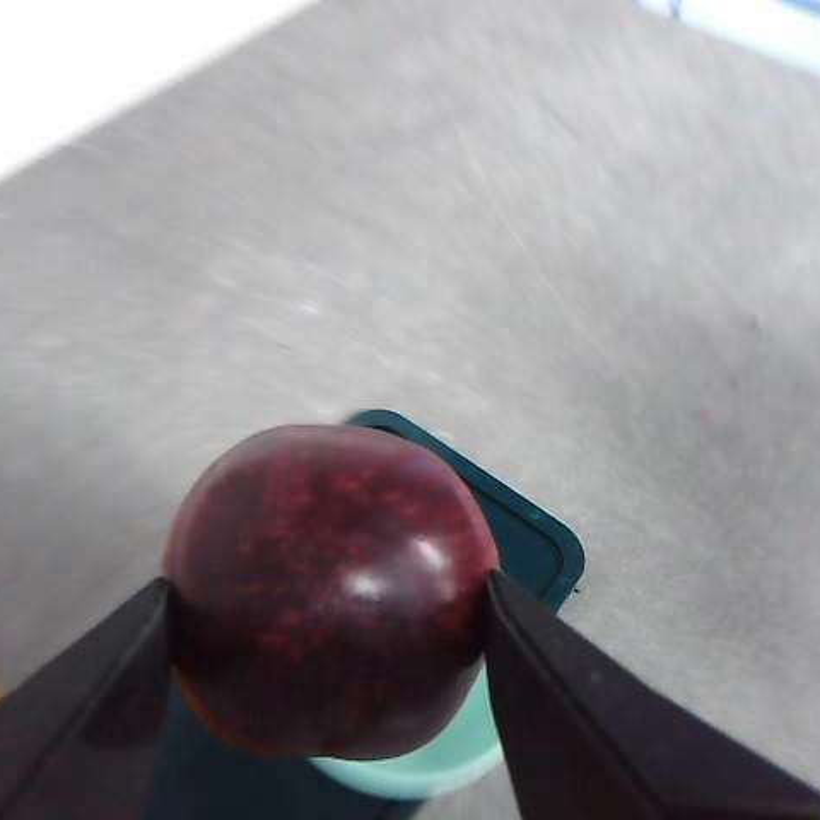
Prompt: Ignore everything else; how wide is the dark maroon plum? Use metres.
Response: 0.046 m

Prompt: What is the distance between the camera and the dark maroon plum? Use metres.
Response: 0.112 m

